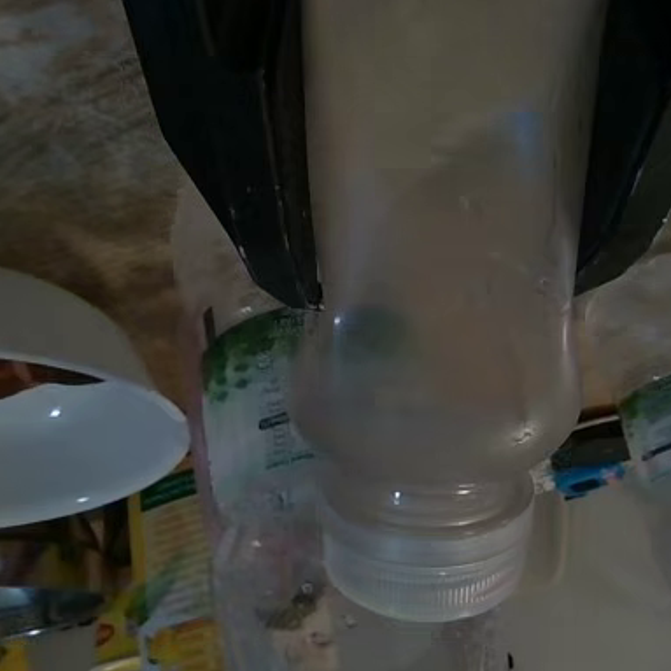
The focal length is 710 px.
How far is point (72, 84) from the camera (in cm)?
17.6
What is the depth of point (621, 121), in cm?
6.9
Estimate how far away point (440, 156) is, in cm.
7.6
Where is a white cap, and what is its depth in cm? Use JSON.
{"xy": [442, 565], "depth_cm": 8.9}
